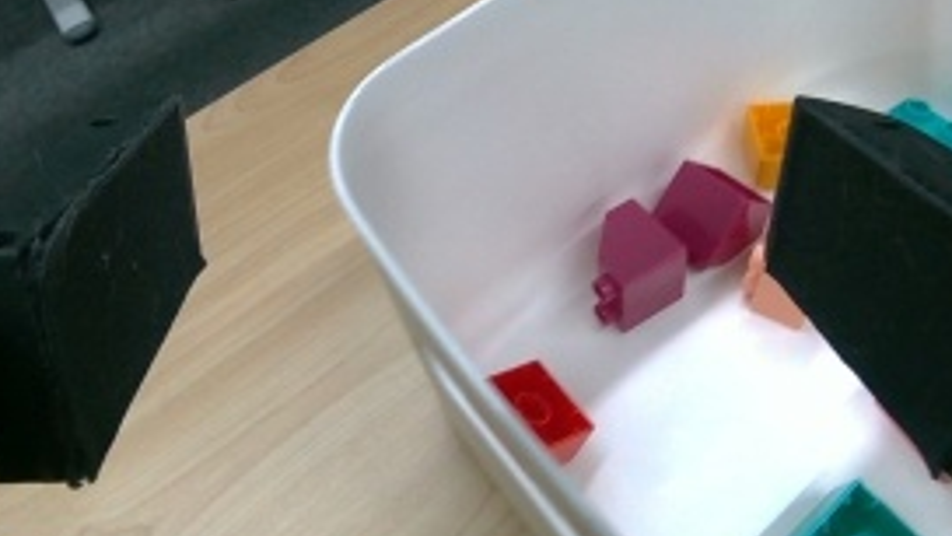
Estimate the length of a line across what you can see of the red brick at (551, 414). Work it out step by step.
Real span ≈ 3.5 cm
Edges: (512, 368), (580, 448)
Apparent span = √((580 - 512)² + (448 - 368)²) = 105 px
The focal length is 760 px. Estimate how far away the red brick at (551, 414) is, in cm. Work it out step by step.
Distance from the camera = focal length × real span / apparent span = 760 × 3.5 / 105 = 25.3 cm
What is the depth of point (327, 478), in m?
0.280
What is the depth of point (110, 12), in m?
1.660
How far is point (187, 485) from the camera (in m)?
0.286
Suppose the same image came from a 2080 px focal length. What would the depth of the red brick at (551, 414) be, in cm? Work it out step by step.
Distance from the camera = focal length × real span / apparent span = 2080 × 3.5 / 105 = 69.3 cm
